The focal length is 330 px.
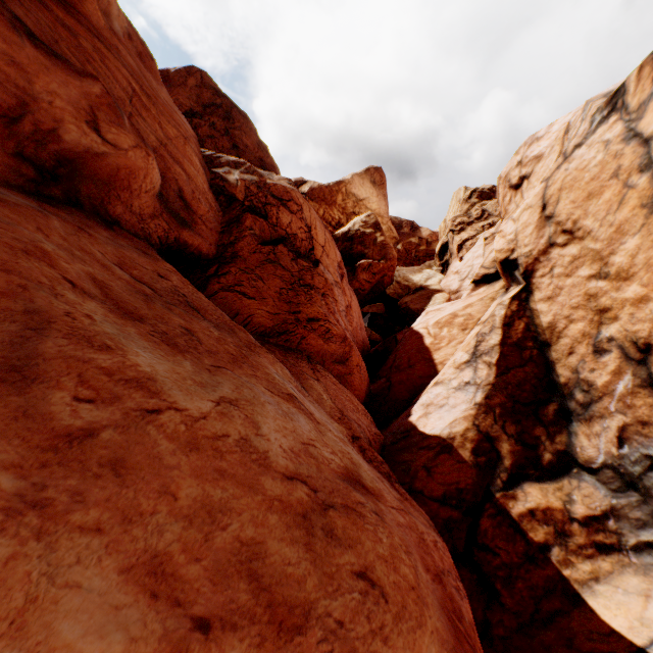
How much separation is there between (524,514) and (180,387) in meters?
11.4

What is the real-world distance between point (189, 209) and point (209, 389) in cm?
1211

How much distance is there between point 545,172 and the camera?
1485cm

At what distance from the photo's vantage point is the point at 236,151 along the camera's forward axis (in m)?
34.0

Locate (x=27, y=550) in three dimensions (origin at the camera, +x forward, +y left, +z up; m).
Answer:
(2.91, 2.67, -1.99)

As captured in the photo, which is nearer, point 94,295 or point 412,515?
point 94,295

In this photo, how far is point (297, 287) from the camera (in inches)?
684

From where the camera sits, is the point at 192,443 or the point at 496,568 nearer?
the point at 192,443

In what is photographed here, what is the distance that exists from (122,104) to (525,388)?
19.7 meters

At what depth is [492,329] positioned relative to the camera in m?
13.6

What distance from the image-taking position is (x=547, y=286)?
12.7 metres

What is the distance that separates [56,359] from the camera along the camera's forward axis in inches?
171

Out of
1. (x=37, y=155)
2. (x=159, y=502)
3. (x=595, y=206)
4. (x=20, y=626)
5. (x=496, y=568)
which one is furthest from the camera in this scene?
(x=595, y=206)

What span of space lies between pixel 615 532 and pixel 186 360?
13250 mm

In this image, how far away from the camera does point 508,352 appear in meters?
13.0

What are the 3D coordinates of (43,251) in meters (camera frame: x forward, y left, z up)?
(5.93, 5.14, 1.36)

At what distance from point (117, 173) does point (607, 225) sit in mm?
15996

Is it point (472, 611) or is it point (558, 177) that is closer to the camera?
point (472, 611)

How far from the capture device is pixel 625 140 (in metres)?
10.4

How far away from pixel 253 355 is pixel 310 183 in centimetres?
5222

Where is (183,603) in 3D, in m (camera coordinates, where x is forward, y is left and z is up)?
(3.48, 1.53, -2.96)

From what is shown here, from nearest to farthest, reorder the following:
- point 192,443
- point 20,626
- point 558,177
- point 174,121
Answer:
point 20,626
point 192,443
point 558,177
point 174,121

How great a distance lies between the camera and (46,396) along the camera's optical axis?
3.92 metres
